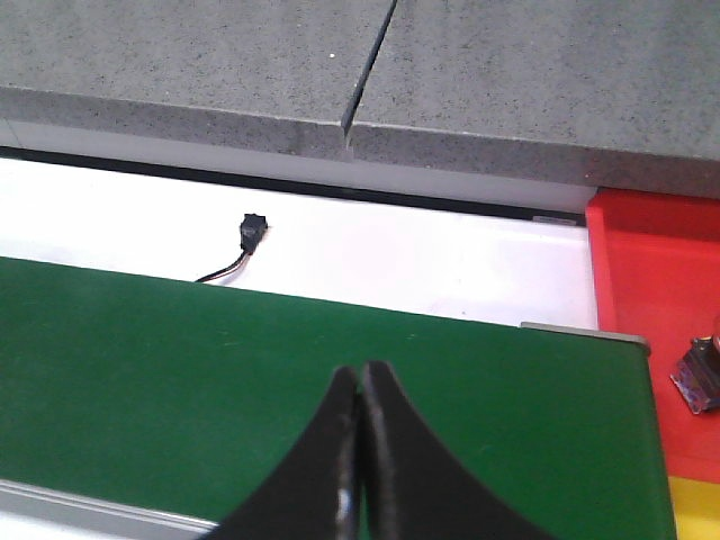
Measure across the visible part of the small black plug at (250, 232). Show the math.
Real size ≈ 3.8 cm
Endpoints: (243, 250), (259, 214)
Size in pixels = √((259 - 243)² + (250 - 214)²) = 39 px
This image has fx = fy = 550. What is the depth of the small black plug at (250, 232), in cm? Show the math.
Distance = focal length · real size / size in pixels = 550 · 3.8 / 39 = 53.6 cm
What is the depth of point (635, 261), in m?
0.48
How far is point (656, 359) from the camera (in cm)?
41.6
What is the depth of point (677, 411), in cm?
38.8
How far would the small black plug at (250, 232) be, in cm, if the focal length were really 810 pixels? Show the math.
Distance = focal length · real size / size in pixels = 810 · 3.8 / 39 = 78.9 cm
